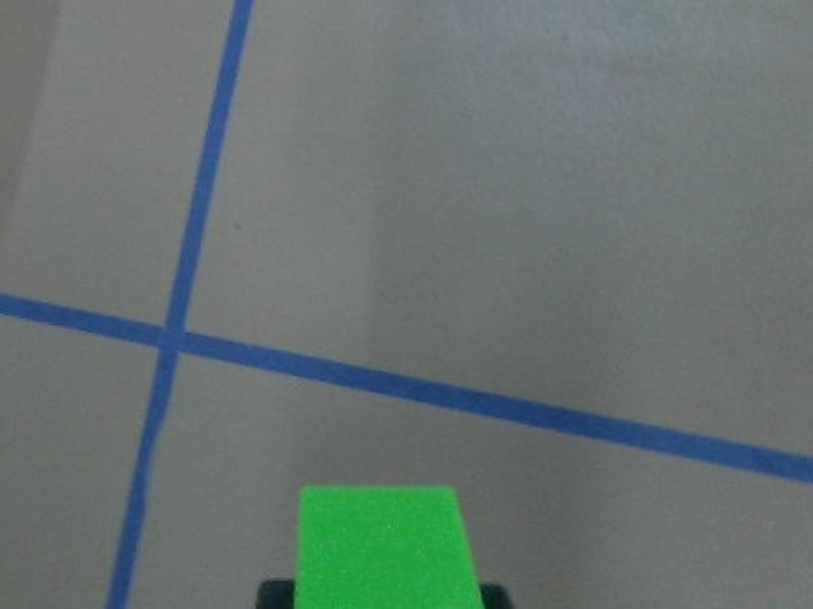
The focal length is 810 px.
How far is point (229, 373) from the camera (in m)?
0.371
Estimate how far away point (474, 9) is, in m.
0.379
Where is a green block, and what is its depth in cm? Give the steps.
Location: (382, 550)
Edges: (299, 549), (469, 549)
Size in pixels = 469 − 299 = 170 px
True size ≈ 3.0 cm
Depth = focal length × true size / size in pixels = 810 × 3.0 / 170 = 14.3 cm
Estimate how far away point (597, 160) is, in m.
0.355
